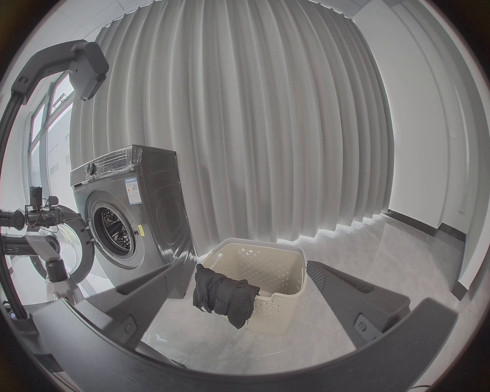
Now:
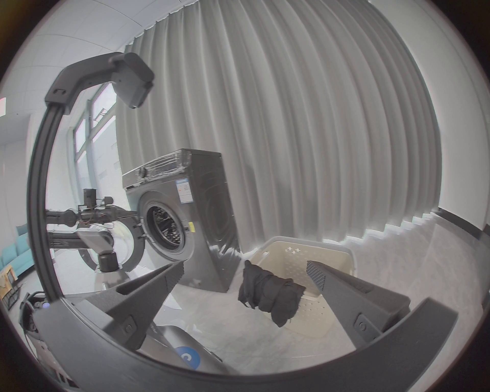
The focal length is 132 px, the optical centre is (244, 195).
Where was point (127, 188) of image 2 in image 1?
[75, 186]
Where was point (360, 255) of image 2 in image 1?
[312, 254]
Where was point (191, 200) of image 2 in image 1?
[139, 201]
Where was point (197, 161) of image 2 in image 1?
[149, 159]
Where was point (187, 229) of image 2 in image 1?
[137, 232]
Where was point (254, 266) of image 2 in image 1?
[206, 270]
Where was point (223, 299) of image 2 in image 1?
[180, 306]
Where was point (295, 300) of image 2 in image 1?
[249, 301]
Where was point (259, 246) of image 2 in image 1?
[213, 248]
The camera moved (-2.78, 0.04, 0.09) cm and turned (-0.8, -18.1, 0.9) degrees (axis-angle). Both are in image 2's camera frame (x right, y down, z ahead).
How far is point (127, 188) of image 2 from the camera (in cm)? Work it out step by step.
Same point in image 1: (75, 186)
Lens distortion: too large to triangulate
Depth: about 67.3 cm
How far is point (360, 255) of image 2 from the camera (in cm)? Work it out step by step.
Same point in image 1: (312, 254)
Lens distortion: too large to triangulate
Depth: about 70.5 cm
